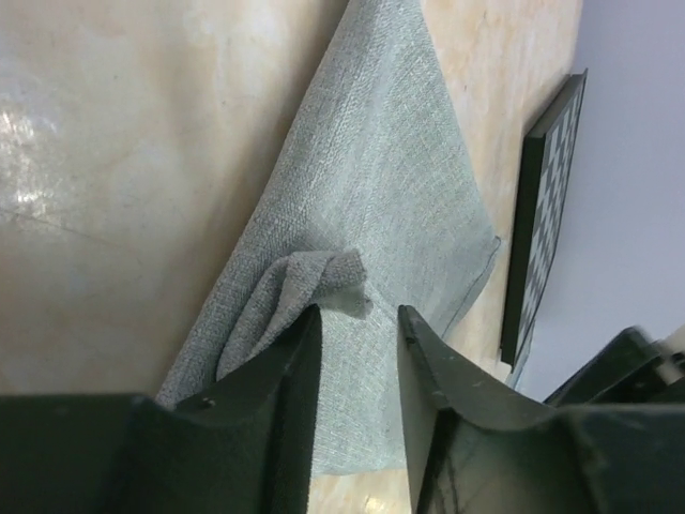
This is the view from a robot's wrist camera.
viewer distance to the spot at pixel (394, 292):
22.4 centimeters.
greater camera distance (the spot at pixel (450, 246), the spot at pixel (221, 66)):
The spot at pixel (450, 246).
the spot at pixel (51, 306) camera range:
9.3 centimeters.
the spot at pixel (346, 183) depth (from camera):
16.0 centimeters.
